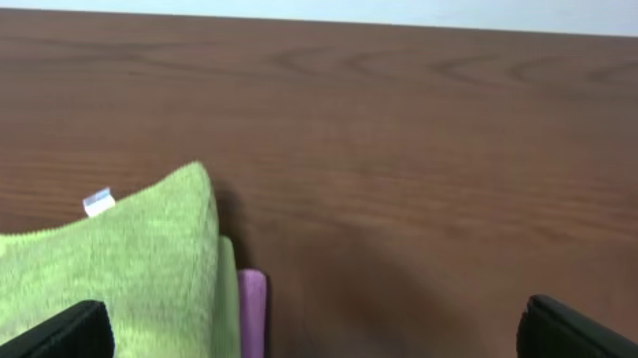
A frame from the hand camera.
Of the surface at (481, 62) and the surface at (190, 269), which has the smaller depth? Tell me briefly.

Pretty sure it's the surface at (190, 269).

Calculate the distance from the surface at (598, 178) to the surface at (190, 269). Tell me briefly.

Approximately 0.395 m.

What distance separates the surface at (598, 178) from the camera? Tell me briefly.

The depth is 0.437 m.

